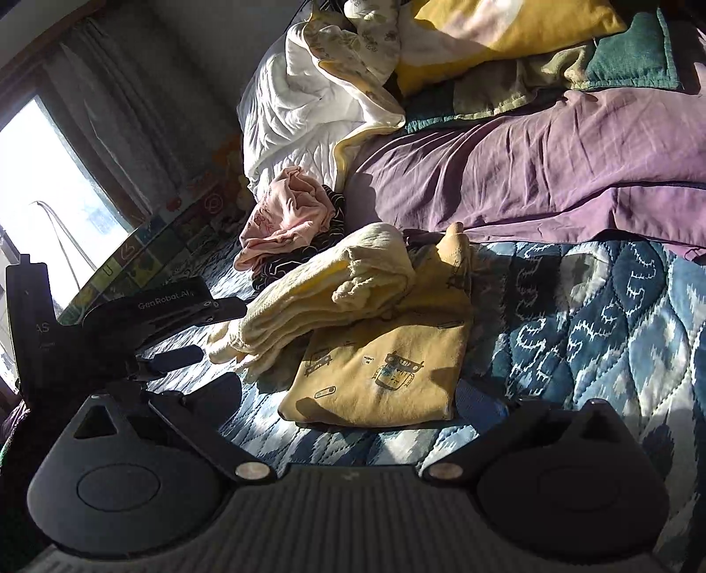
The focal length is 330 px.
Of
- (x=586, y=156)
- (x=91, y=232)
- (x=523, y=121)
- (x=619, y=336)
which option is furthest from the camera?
(x=91, y=232)

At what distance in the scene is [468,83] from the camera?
0.351m

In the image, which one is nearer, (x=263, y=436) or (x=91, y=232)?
(x=263, y=436)

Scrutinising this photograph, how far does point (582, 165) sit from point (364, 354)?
0.808 ft

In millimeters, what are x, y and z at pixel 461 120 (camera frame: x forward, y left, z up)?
(362, -146, 230)

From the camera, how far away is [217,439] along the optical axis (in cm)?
6.7

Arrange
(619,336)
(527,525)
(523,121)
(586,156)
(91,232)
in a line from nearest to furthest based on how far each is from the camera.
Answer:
(527,525), (619,336), (586,156), (523,121), (91,232)

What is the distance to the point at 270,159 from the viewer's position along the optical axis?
64.6 centimetres

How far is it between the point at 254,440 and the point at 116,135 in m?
1.738

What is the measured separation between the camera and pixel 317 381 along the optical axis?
0.253 meters

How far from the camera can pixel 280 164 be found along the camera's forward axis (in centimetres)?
62.9

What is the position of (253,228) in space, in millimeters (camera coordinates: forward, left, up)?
(589, 180, 130)

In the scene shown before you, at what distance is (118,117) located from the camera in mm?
1194

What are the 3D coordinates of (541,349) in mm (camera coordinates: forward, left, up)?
(177, -119, -32)

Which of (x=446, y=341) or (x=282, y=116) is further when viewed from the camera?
(x=282, y=116)

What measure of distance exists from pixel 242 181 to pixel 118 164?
2.291 ft

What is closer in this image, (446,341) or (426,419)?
(426,419)

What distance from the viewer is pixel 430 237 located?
35.5cm

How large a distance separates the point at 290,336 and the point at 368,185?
0.824ft

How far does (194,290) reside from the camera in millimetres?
184

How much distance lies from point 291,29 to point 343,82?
19.6 centimetres

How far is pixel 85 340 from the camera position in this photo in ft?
0.463

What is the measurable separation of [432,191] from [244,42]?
1.245m
